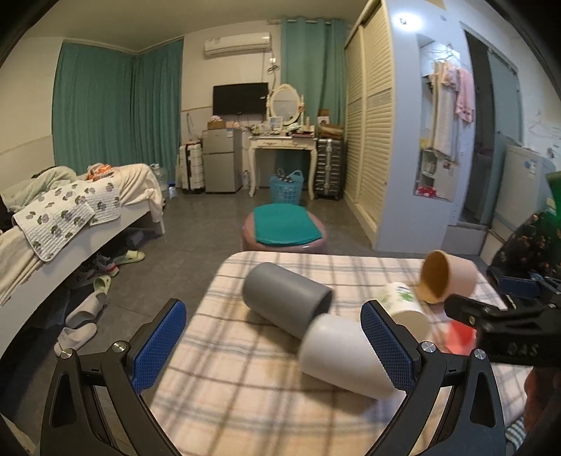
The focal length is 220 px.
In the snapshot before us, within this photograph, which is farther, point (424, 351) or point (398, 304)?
point (398, 304)

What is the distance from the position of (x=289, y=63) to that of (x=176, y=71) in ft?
5.458

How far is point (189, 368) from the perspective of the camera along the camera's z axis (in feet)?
0.667

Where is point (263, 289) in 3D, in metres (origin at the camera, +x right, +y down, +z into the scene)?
(-0.011, 0.058, 0.252)

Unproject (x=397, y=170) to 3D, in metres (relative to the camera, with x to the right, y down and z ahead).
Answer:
(0.777, -0.439, 1.139)

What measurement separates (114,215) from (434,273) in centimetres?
141.6

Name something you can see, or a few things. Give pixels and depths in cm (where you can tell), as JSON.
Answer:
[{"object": "teal cushion", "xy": [284, 232], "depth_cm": 61.5}, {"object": "light grey cup", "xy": [340, 354], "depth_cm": 16.3}, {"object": "tan cup", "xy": [449, 277], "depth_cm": 23.7}, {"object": "dark grey cup", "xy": [284, 302], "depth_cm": 23.2}, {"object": "bed", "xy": [70, 218]}, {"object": "wardrobe", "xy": [368, 140], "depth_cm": 160.3}]

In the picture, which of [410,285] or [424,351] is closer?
[424,351]

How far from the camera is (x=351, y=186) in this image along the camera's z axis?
7.213 ft

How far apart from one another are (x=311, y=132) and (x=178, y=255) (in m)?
1.915

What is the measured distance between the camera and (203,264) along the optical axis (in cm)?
128.8

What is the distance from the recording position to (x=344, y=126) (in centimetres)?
236.3

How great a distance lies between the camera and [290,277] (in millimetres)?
253

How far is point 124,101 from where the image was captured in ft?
7.310

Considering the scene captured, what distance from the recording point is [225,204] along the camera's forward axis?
2.291 m

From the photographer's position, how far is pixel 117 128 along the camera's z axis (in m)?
2.296

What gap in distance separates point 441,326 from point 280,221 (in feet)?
1.762

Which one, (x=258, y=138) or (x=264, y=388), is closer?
(x=264, y=388)
